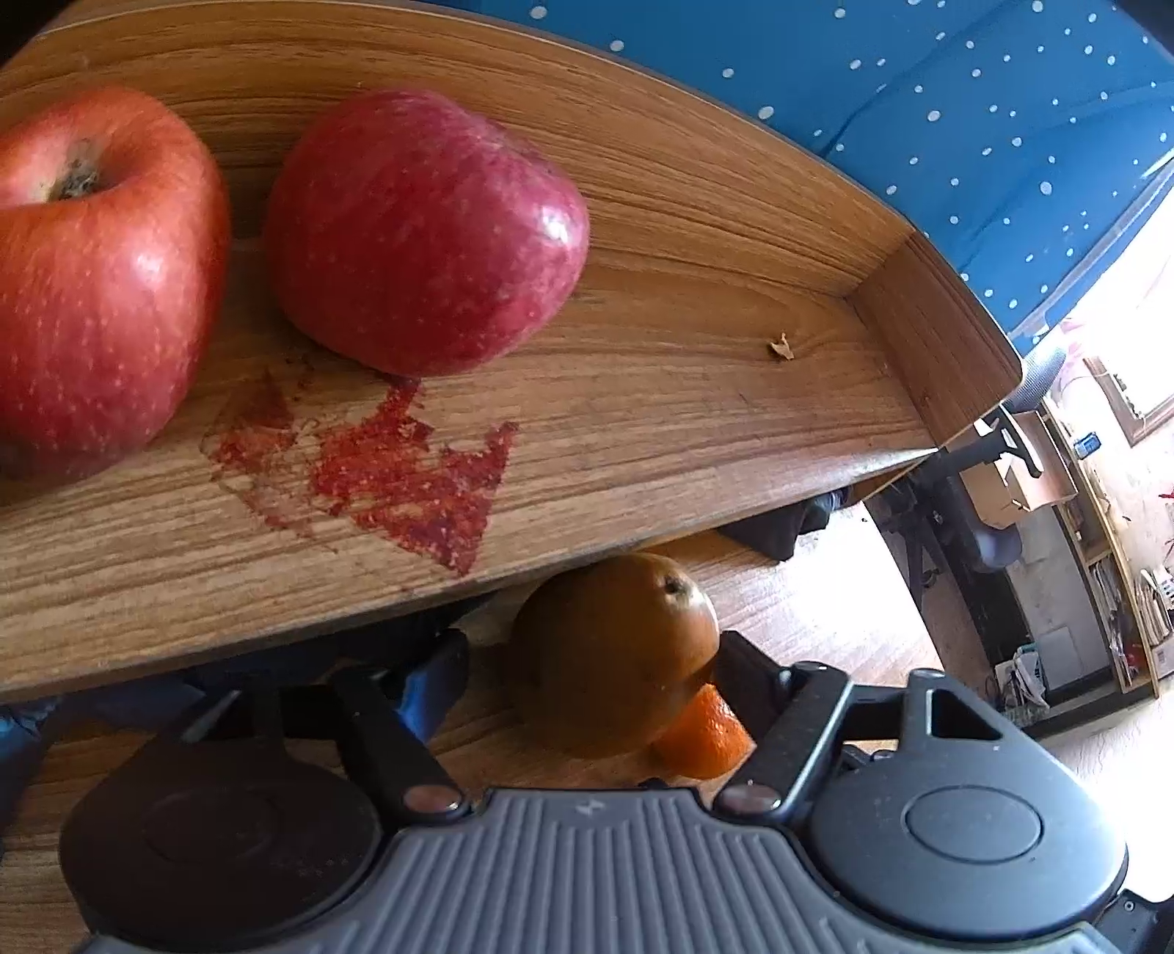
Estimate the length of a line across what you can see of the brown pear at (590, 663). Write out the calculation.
Actual size: about 5.1 cm
Opposite edges: (517, 690), (717, 619)
Size in the image = sqrt((717 - 517)^2 + (690 - 619)^2) = 212 px
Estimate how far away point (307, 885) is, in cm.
4.2
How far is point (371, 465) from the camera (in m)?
0.104
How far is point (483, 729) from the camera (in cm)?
15.4
